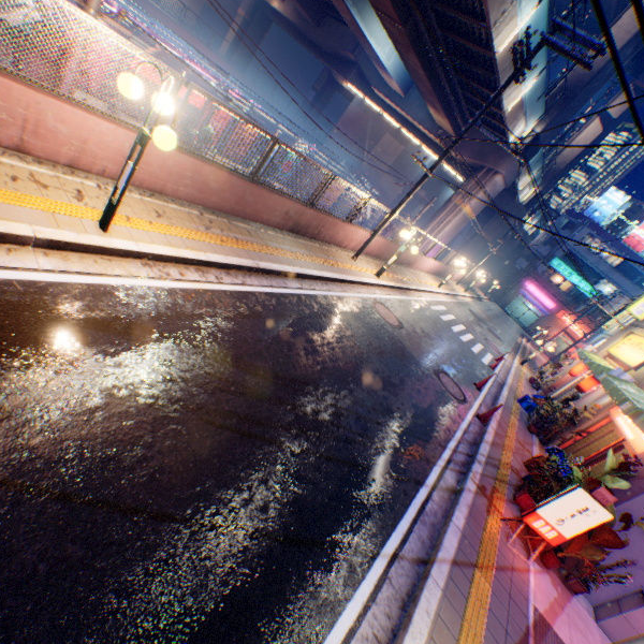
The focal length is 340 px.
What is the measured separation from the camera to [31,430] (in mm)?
3101

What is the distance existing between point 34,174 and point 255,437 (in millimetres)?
5152

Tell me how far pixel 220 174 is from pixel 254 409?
549 cm

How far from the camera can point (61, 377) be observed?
142 inches

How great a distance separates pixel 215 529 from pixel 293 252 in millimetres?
7718

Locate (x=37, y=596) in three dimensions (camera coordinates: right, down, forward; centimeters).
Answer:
(-200, 193, 245)

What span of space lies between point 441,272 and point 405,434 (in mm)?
22336

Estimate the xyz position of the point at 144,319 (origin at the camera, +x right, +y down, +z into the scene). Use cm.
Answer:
(-251, -4, 487)

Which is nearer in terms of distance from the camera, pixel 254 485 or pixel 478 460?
pixel 254 485

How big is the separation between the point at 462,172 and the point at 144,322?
2672cm

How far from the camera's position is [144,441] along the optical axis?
3.67 metres

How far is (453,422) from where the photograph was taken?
9.38 m

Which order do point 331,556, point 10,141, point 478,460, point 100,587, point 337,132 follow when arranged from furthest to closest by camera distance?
point 337,132 > point 478,460 > point 10,141 > point 331,556 > point 100,587

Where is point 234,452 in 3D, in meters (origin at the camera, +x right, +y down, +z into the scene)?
(-1.08, 1.62, 4.29)

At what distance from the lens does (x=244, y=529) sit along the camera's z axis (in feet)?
12.1

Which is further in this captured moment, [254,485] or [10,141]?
[10,141]

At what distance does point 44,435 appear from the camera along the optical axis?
3142 millimetres

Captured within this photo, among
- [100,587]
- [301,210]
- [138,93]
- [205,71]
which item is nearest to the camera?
[100,587]

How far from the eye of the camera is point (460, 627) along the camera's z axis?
14.3ft

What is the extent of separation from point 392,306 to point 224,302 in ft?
28.0

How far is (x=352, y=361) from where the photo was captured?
26.5 ft

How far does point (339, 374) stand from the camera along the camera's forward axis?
7.28 metres

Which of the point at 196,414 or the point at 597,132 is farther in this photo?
the point at 597,132
